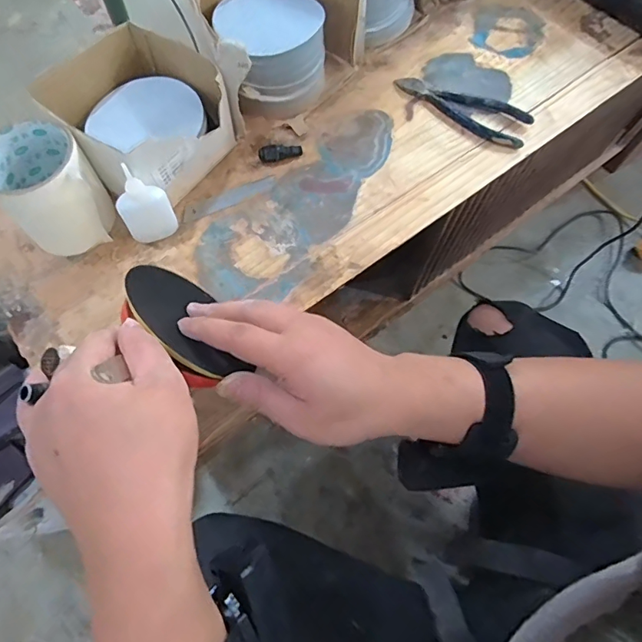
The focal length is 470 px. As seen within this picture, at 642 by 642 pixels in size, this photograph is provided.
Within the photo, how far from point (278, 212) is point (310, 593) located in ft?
1.325

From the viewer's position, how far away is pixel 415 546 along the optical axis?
0.856 m

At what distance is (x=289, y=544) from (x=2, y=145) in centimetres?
52.2

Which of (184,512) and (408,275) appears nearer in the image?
(184,512)

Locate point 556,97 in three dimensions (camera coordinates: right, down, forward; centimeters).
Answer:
(27.5, -26.5, 55.0)

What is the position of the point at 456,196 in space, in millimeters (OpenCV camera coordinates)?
(140, -132, 491)

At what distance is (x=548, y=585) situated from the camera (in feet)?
1.618

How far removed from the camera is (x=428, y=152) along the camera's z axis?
0.508 metres

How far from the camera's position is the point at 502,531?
0.634m

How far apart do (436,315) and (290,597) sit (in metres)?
0.617

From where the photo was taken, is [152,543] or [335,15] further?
[335,15]

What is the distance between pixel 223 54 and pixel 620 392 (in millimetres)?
416

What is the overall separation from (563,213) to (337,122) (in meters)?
0.823

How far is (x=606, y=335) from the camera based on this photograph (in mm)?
1008

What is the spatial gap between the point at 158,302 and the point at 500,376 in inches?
9.69

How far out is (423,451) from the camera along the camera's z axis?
36.8cm

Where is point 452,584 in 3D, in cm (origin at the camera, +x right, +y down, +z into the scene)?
(14.4, 29.2, 57.5)

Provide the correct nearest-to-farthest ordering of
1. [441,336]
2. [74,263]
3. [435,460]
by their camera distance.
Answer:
[435,460] → [74,263] → [441,336]

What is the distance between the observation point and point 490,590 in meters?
0.528

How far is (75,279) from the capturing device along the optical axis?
0.430m

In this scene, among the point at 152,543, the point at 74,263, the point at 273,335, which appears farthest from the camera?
the point at 74,263

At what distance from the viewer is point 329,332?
0.324m

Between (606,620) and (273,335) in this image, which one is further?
(606,620)
